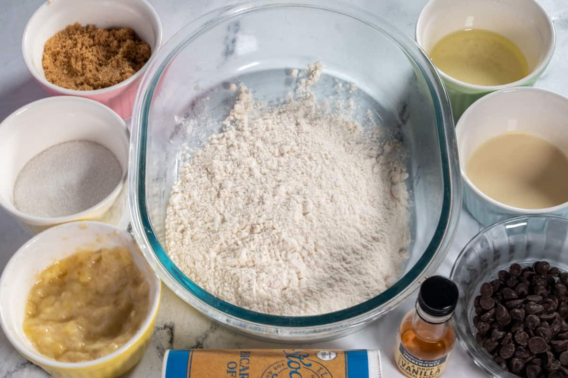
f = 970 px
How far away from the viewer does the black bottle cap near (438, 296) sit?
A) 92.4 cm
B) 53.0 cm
B

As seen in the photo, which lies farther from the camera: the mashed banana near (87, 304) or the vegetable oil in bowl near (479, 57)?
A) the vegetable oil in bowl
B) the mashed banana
A

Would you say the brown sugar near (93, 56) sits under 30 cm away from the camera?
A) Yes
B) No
B

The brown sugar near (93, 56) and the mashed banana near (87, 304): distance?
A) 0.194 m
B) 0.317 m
A

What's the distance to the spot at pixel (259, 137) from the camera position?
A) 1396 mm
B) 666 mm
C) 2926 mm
B

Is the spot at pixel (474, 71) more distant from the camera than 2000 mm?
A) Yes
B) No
B

